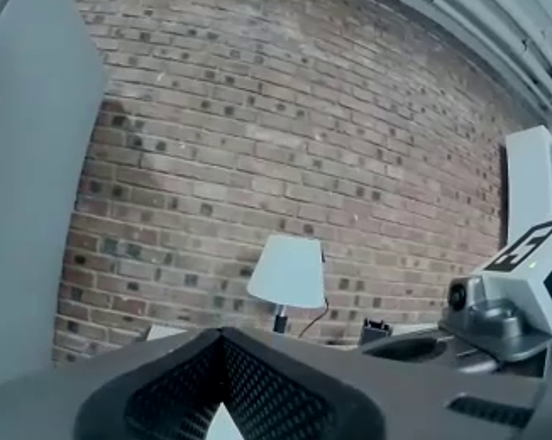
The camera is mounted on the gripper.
What's the depth of the surface at column 183, row 119 in this frame? Answer: about 30.5 inches
Which lies at the greater depth: the surface at column 292, row 332 or the surface at column 436, row 115? Answer: the surface at column 436, row 115
Is the surface at column 144, row 190 more than 10 inches from where the picture was taken? Answer: yep
Say the depth of the surface at column 369, row 224. Answer: about 40.3 inches
